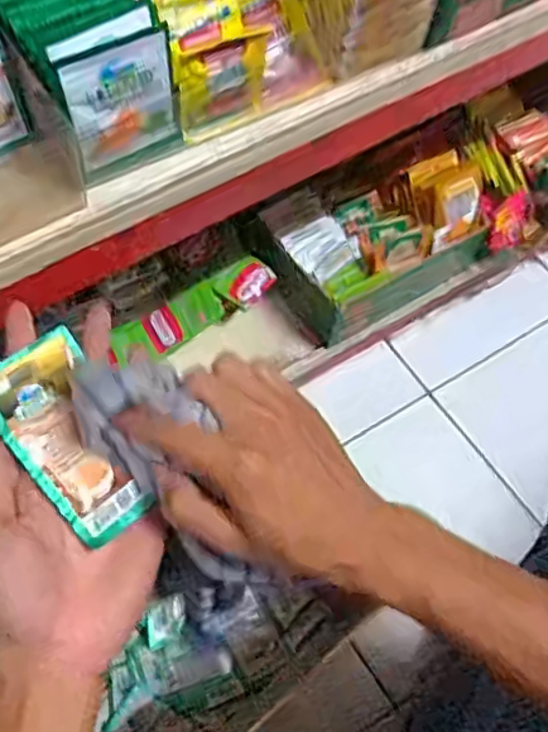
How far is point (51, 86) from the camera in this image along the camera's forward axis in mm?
450

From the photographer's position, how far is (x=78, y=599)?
0.348m

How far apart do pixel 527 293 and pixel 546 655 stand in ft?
2.912

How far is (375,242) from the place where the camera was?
3.091ft

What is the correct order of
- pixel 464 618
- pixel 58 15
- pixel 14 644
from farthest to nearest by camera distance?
pixel 58 15 → pixel 464 618 → pixel 14 644

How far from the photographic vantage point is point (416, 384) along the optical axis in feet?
3.431

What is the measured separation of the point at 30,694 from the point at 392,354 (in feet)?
2.625

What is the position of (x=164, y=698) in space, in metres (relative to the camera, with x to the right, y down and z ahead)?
(-0.120, 0.365, 0.758)

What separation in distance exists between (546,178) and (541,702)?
0.854 metres

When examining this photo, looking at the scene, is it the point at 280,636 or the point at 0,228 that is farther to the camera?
the point at 280,636

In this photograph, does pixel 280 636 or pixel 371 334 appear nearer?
pixel 280 636

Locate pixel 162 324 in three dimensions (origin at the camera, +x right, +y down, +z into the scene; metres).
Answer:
(-0.143, -0.051, 0.919)

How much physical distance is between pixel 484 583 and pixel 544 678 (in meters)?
0.054

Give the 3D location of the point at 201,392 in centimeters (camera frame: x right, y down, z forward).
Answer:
(-3.8, 1.4, 37.1)

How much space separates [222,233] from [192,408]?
1.946 feet

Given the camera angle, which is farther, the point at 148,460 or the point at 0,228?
the point at 0,228

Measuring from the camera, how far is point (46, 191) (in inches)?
20.38

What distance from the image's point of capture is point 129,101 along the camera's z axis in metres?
0.482

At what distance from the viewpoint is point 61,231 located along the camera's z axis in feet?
1.621

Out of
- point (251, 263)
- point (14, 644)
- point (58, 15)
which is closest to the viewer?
point (14, 644)

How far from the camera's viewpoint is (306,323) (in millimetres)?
954

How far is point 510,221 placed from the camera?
3.382 ft

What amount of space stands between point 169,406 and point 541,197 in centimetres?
87.5
